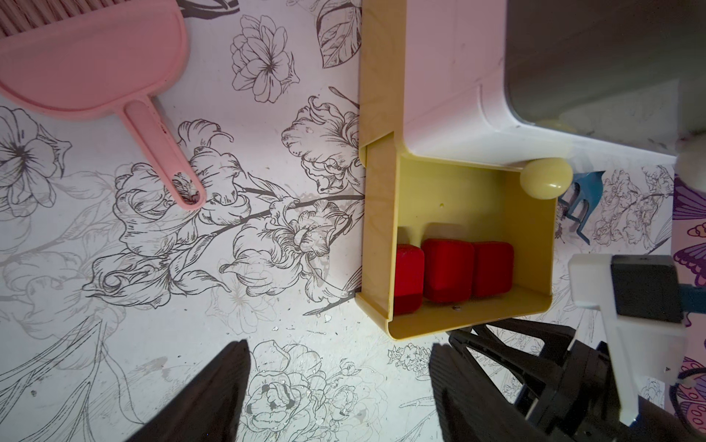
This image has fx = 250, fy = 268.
**Question:** Camera-to-pixel x=570, y=82 range (mm)?
**Answer:** Roughly 83mm.

**Question:** Camera-to-pixel x=286, y=70 range (mm)?
**Answer:** Roughly 213mm.

**Question:** Camera-to-pixel x=136, y=93 range (mm)?
**Answer:** Roughly 171mm.

